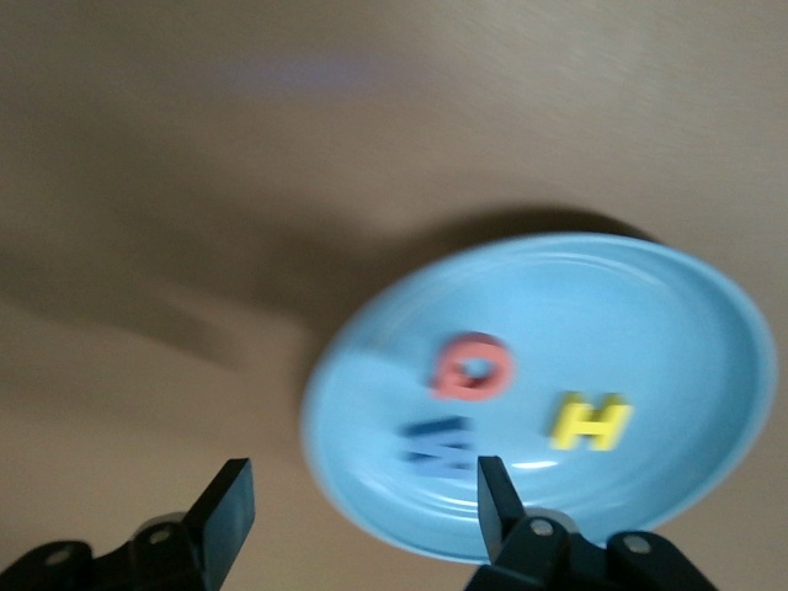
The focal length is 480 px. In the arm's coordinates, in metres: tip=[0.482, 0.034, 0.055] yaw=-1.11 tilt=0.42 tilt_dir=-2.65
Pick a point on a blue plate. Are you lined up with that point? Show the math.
Blue plate: pixel (690, 308)
Going straight down, the gripper lands at: (368, 378)
Gap right in the picture ~ 0.130 m
Gap up in the picture ~ 0.034 m
Picture right, in the arm's axes = (cos(yaw), sin(yaw)) = (cos(-1.11), sin(-1.11)) = (0.445, -0.896)
Picture up, in the arm's axes = (-sin(yaw), cos(yaw)) = (0.896, 0.445)
Move = gap right * picture right + gap up * picture up = 0.130 * (0.445, -0.896) + 0.034 * (0.896, 0.445) = (0.088, -0.101) m
Goal = tip + move = (0.482, 0.034) + (0.088, -0.101) = (0.570, -0.067) m
Length of the move = sqrt(0.088**2 + (-0.101)**2) = 0.134 m
Lined up (within 0.02 m)? 0.134 >= 0.02, so no
